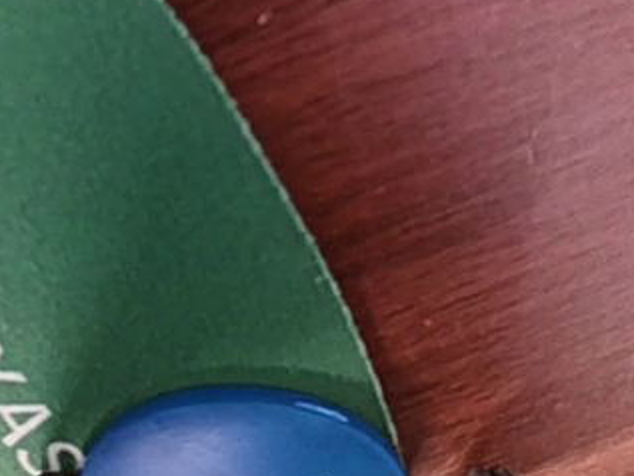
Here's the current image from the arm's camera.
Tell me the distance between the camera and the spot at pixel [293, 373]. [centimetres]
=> 8.6
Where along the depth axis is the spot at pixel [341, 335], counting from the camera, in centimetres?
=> 8.4
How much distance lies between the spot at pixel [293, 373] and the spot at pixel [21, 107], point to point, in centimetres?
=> 4.7
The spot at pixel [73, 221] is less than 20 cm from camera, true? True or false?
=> True
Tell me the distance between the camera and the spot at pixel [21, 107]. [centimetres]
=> 6.7
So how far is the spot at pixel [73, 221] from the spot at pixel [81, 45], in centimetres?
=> 2.0
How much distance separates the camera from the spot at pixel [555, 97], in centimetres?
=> 7.6
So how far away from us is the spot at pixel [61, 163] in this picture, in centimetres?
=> 7.1
